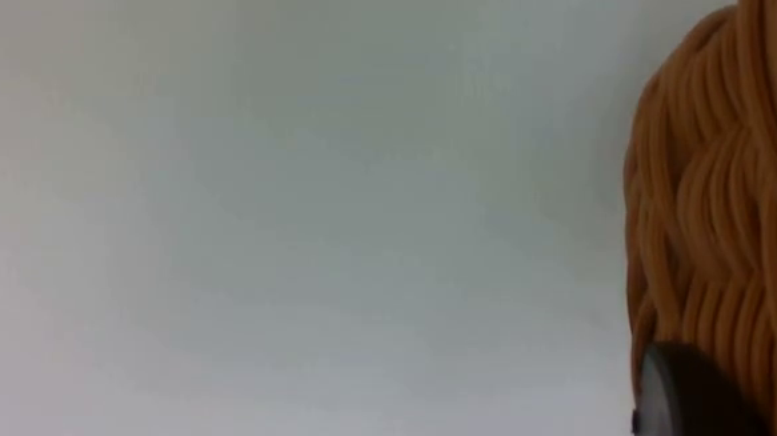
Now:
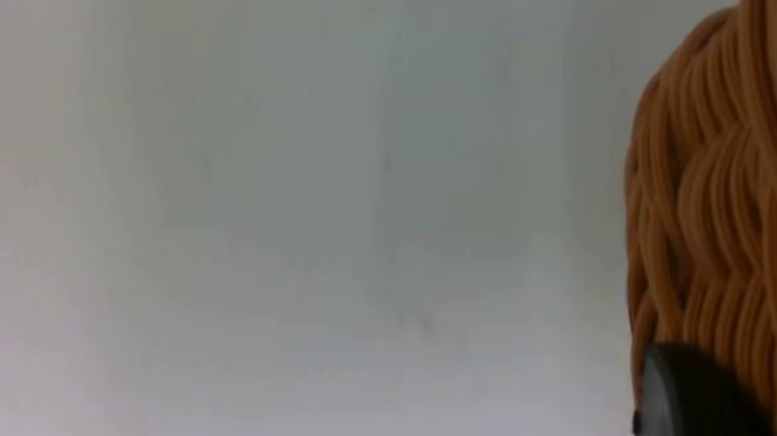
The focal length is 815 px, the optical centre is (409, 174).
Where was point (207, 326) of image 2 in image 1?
[453, 278]
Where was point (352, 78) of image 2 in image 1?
[596, 137]
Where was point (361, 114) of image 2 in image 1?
[595, 165]
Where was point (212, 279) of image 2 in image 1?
[466, 246]
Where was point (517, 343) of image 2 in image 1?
hidden
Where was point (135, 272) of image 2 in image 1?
[419, 222]
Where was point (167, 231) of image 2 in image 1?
[447, 201]
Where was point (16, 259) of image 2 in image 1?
[352, 185]
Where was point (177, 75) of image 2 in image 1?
[483, 96]
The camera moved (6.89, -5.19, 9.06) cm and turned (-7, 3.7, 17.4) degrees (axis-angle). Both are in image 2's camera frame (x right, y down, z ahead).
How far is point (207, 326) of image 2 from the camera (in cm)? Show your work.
Same point in image 1: (453, 278)
Lens distortion: small
Corrected for the turn = (453, 278) rotated by (7, -3.7, -17.4) degrees = (415, 169)
Parallax in x = 415 − 207 = 208 px
Pixels from centre = 415 − 409 = 6 px
Depth = (focal length × move right − pixels from centre × move ahead) / parallax = (815 × 6.89 − 6 × 9.06) / 208 = (5615.35 − 54.36) / 208 = 5560.99 / 208 = 26.7 cm
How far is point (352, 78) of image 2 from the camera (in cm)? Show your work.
Same point in image 1: (596, 137)
Lens distortion: small
Corrected for the turn = (596, 137) rotated by (7, -3.7, -17.4) degrees = (510, -8)
Parallax in x = 510 − 352 = 158 px
Pixels from centre = 510 − 409 = 101 px
Depth = (focal length × move right − pixels from centre × move ahead) / parallax = (815 × 6.89 − 101 × 9.06) / 158 = (5615.35 − 915.06) / 158 = 4700.29 / 158 = 29.7 cm
